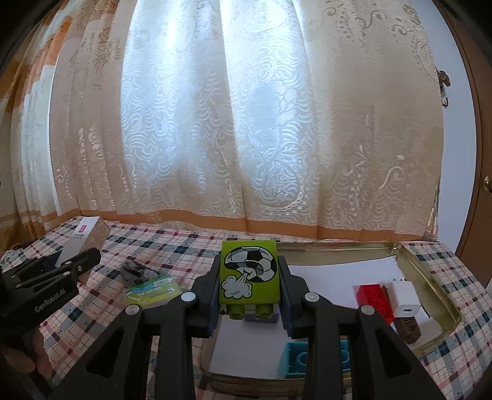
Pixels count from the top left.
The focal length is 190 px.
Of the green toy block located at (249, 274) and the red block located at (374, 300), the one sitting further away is the red block.
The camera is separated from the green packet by 0.202 meters.
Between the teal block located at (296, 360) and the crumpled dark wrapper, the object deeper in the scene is the crumpled dark wrapper.
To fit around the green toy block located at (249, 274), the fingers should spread 0.031 meters.
